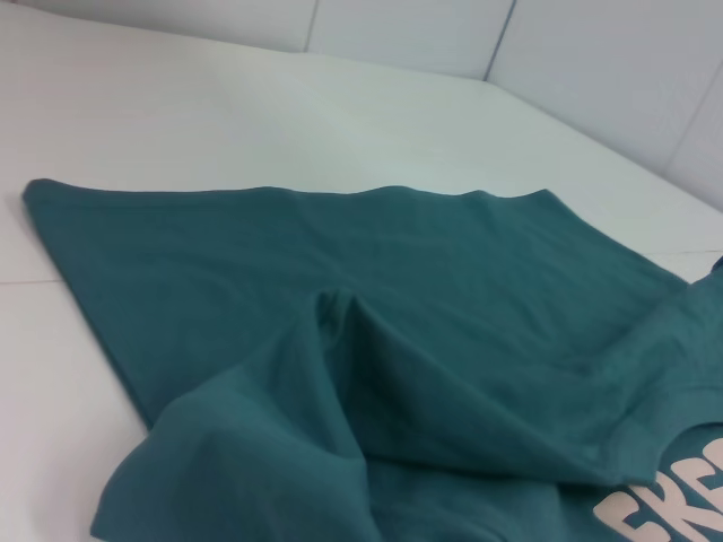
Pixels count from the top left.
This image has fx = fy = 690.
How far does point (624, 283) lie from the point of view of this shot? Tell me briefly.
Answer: In camera coordinates, point (624, 283) has a depth of 0.596 m.
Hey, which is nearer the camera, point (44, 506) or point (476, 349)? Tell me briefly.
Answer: Of the two, point (44, 506) and point (476, 349), the one nearest the camera is point (44, 506).
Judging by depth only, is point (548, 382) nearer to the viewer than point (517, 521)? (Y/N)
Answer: N
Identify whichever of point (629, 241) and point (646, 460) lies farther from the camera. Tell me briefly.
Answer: Between point (629, 241) and point (646, 460), the one lying at greater depth is point (629, 241).
